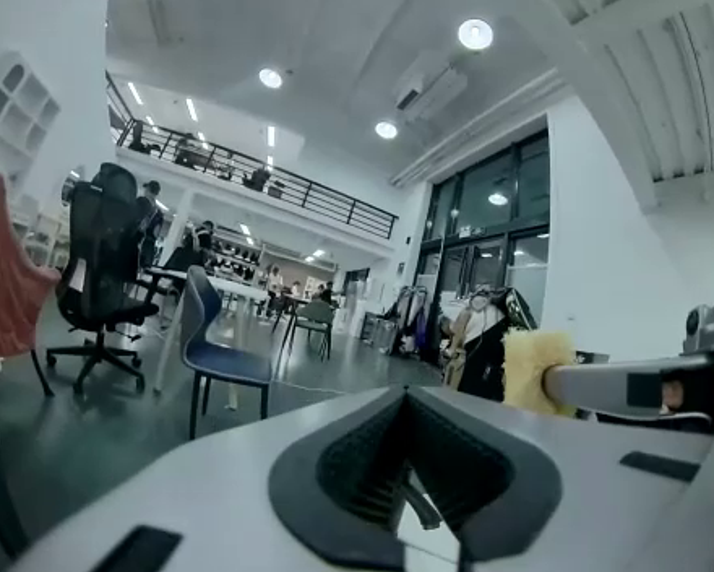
the depth at the spot at column 377, row 377 (metres)? No need to be exact. Leave out the unit.
=> 2.8
Which is nearer in depth, the sponge near column 539, row 369 or the spot at column 471, row 200?
=> sponge near column 539, row 369
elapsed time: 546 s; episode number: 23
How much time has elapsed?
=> The elapsed time is 546 seconds.
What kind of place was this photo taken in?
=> It was taken indoors, in a large, high-ceilinged workspace with a mezzanine level.
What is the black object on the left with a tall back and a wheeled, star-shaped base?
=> An office swivel chair
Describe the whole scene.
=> A gripper with dark jaws fills the foreground of a wide-angle view of a big white room with chairs and tables. People are further back, beneath a balcony with a dark railing, and garments hang near tall, dark-framed windows. A fluffy yellow item is at the end of a pale arm-like part on the right.
